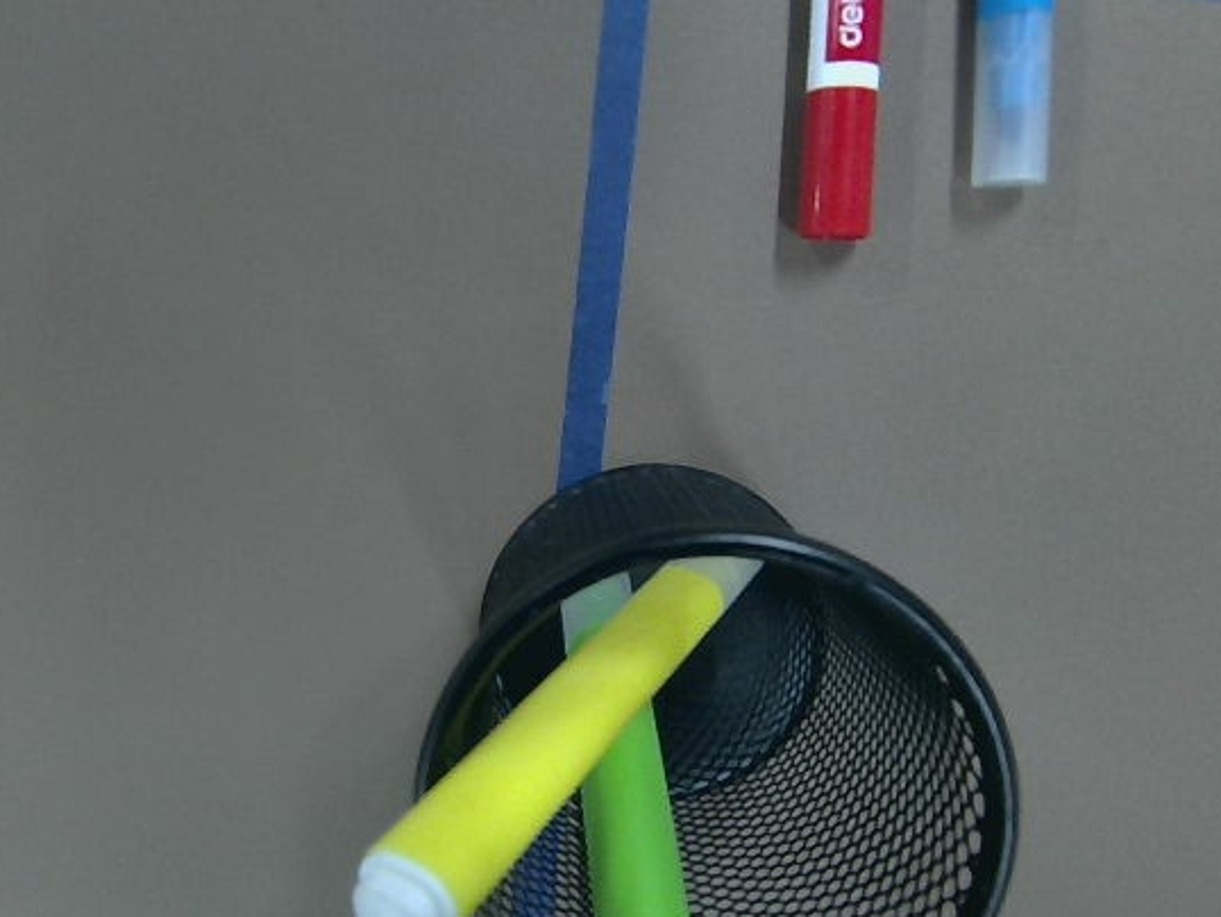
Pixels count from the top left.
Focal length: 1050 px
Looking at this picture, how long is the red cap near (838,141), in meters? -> Somewhere around 0.032 meters.
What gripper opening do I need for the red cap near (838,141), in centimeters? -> Around 1.4 centimeters, I'd say.
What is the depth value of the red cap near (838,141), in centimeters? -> It's about 22.5 centimeters away.
